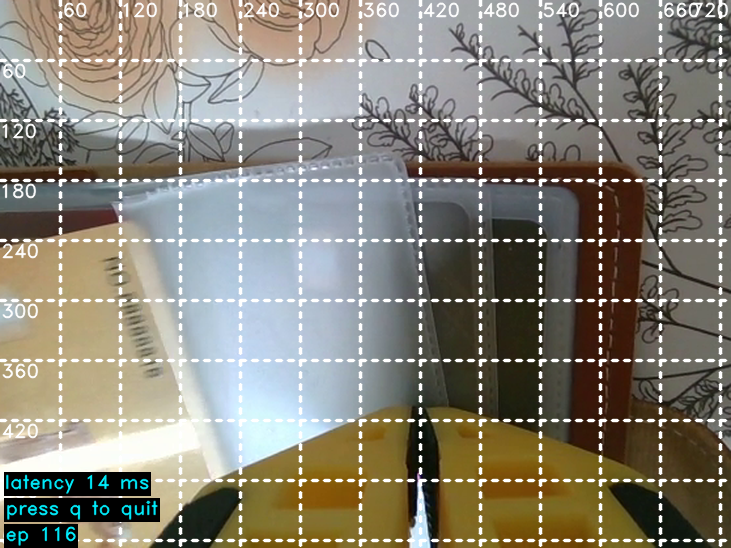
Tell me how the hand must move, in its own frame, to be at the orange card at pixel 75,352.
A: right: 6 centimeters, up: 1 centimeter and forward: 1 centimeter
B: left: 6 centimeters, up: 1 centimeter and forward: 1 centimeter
B
